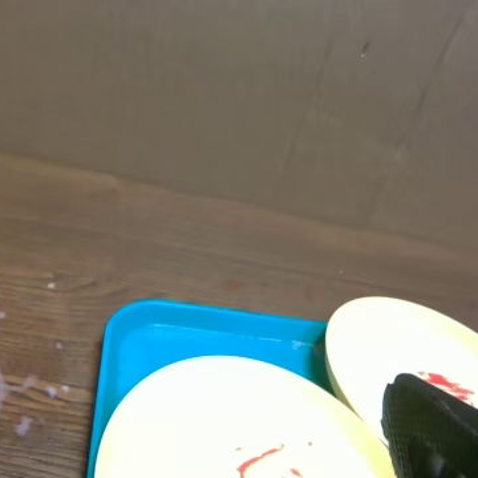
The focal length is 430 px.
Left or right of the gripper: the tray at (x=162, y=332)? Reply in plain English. Left!
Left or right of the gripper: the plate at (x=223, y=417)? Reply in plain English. Right!
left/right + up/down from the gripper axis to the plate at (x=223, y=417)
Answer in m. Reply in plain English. Move 0.031 metres right and 0.159 metres down.
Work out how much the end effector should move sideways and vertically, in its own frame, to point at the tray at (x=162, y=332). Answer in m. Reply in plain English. Shift 0.012 metres left and 0.150 metres down.
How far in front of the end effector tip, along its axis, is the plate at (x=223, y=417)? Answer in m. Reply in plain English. Roughly 0.134 metres.
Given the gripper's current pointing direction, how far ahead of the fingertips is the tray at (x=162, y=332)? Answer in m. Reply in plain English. 0.212 metres or so.
